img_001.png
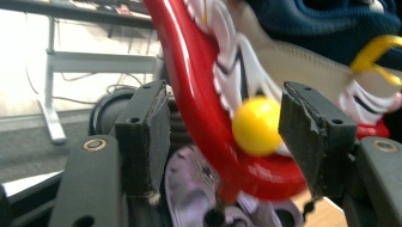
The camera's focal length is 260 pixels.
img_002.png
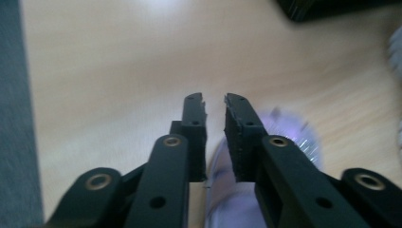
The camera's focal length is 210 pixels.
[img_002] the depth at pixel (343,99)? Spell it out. two hundred three millimetres
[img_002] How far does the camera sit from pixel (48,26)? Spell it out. one hundred eighty millimetres
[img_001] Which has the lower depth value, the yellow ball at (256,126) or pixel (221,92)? the yellow ball at (256,126)
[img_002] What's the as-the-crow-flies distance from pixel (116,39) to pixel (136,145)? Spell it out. one hundred millimetres
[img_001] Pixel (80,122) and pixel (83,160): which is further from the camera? pixel (80,122)
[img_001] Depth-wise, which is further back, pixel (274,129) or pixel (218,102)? pixel (218,102)
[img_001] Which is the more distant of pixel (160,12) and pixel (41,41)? pixel (41,41)
